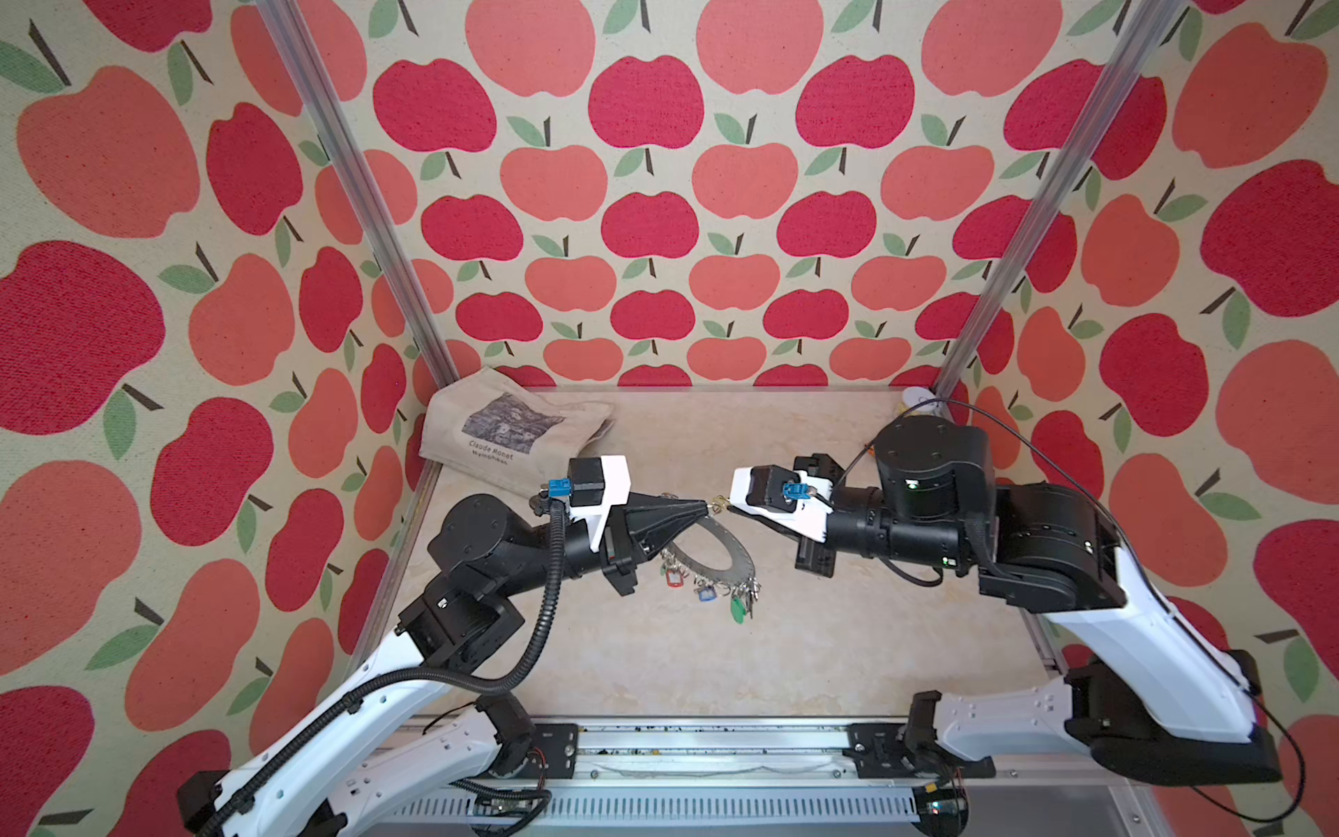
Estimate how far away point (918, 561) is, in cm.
39.8
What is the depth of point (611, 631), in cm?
87.4
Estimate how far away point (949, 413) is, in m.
1.252
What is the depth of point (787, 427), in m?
1.184
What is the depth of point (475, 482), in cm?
106.7
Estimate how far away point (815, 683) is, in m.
0.818
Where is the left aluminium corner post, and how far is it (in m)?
(388, 244), 0.969 m
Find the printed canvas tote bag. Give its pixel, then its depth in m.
(475, 422), 1.065 m
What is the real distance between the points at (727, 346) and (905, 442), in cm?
86.4
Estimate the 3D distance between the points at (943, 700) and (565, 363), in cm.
98.0
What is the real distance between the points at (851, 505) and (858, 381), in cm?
92.8
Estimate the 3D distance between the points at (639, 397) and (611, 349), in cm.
13.2
